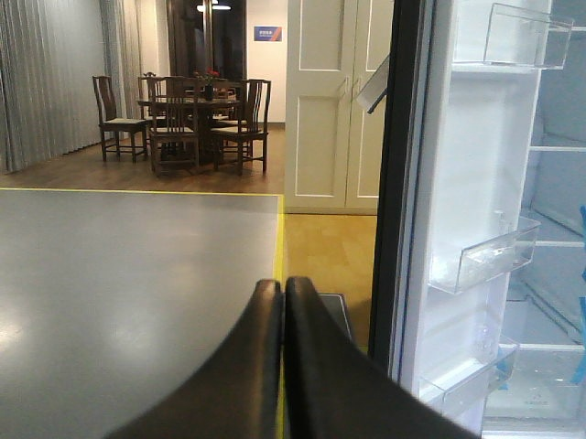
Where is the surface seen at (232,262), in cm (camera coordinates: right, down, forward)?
(-29.7, 36.7, 262.1)

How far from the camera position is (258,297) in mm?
106

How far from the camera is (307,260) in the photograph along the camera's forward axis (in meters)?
2.68

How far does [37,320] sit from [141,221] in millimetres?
1405

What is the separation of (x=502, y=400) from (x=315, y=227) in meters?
2.09

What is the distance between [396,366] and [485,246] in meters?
0.27

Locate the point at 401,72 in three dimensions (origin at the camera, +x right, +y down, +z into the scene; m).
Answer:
(0.191, -0.206, 0.733)

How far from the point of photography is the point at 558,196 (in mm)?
1380

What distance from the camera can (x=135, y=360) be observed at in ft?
5.60

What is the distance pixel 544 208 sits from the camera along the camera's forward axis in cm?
145.4

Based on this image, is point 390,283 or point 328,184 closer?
point 390,283

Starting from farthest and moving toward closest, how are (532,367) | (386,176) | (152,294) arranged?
(152,294) > (532,367) > (386,176)

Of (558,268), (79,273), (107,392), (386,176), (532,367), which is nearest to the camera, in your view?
(386,176)

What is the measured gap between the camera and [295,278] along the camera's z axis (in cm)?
12.2

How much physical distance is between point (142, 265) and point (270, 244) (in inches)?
31.32

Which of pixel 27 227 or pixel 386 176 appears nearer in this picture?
pixel 386 176

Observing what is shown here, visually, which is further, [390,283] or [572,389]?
[572,389]

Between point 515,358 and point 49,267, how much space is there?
7.602 feet

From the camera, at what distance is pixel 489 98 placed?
2.718 feet

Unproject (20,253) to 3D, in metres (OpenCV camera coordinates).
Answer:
(-1.564, 0.322, 2.710)

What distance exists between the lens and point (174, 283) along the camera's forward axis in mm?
2343

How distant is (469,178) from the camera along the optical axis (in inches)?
33.49

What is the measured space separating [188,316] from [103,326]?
1.151 ft
